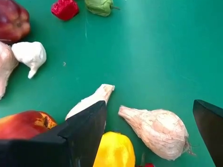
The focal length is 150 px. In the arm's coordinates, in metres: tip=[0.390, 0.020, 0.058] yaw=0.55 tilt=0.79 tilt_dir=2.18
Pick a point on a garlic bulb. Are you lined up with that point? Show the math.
Garlic bulb: pixel (158, 129)
Spot straight below the gripper: (147, 118)
Gap right in the image ~ 0.009 m
Gap up in the image ~ -0.010 m
Image right, in the arm's axes = (cos(yaw), sin(yaw)) = (cos(0.55), sin(0.55)) = (0.853, 0.523)
Image up, in the arm's axes = (-sin(yaw), cos(yaw)) = (-0.523, 0.853)
Move = gap right * image right + gap up * image up = 0.009 * (0.853, 0.523) + (-0.010) * (-0.523, 0.853) = (0.013, -0.004) m
Target = tip + move = (0.390, 0.020) + (0.013, -0.004) = (0.403, 0.016) m
Distance to move = sqrt(0.013**2 + (-0.004)**2) = 0.014 m
Lined up (within 0.02 m)? 0.014 < 0.02, so yes
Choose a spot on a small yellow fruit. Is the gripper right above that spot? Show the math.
Small yellow fruit: pixel (114, 149)
Spot straight below the gripper: (147, 118)
Gap right in the image ~ -0.028 m
Gap up in the image ~ -0.026 m
Image right, in the arm's axes = (cos(yaw), sin(yaw)) = (cos(0.55), sin(0.55)) = (0.853, 0.523)
Image up, in the arm's axes = (-sin(yaw), cos(yaw)) = (-0.523, 0.853)
Move = gap right * image right + gap up * image up = -0.028 * (0.853, 0.523) + (-0.026) * (-0.523, 0.853) = (-0.010, -0.037) m
Target = tip + move = (0.390, 0.020) + (-0.010, -0.037) = (0.380, -0.017) m
Distance to move = sqrt((-0.010)**2 + (-0.037)**2) = 0.038 m
Lined up (within 0.02 m)? 0.038 >= 0.02, so no
